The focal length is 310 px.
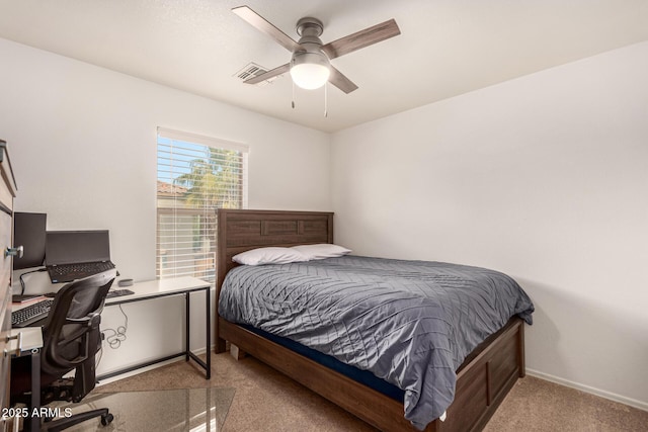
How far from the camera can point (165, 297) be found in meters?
2.78

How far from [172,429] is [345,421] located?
1078 mm

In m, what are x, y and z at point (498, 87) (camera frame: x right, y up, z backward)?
(1.57, 1.16, -2.78)

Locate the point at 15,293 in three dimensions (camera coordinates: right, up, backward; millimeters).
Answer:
(-2076, -525, -2080)

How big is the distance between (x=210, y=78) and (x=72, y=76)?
995 mm

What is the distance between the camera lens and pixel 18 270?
209 centimetres

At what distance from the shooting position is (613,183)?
2258 millimetres

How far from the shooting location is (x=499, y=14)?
6.08 ft

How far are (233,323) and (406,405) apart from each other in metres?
1.79

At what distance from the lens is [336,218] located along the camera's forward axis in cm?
422

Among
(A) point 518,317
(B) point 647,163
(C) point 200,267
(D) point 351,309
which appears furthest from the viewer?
(C) point 200,267

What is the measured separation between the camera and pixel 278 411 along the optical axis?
206 cm

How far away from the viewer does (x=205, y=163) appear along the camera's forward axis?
3.13 metres

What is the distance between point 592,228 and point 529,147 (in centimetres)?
79

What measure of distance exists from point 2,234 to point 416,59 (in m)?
2.54

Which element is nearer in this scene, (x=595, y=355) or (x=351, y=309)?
(x=351, y=309)

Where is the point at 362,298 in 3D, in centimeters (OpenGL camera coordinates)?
(22, -47, -175)

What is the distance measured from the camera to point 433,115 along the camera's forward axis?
322 cm

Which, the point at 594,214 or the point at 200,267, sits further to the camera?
the point at 200,267

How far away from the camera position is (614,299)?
2246 mm

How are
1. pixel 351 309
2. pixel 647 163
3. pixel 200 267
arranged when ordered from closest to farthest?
pixel 351 309 → pixel 647 163 → pixel 200 267

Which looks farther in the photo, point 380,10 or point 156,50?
point 156,50

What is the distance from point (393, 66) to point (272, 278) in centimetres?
193
